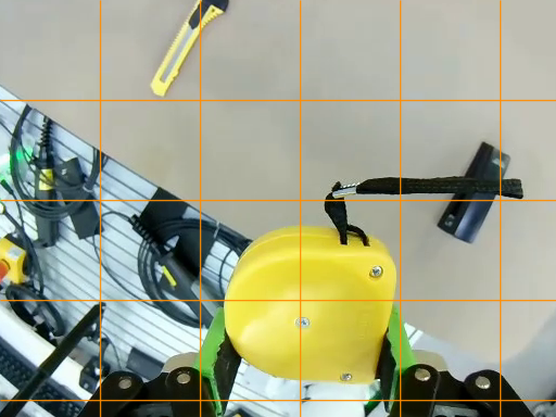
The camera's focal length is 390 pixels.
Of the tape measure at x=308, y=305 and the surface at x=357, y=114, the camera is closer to the tape measure at x=308, y=305.
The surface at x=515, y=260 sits 0.455 meters from the camera.
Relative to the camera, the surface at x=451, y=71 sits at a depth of 0.404 meters.
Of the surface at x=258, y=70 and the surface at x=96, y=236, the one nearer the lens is the surface at x=258, y=70.
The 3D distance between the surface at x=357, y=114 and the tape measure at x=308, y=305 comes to 0.358 meters.
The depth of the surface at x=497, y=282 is 0.468 meters.
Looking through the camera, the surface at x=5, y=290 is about 0.734 meters away.
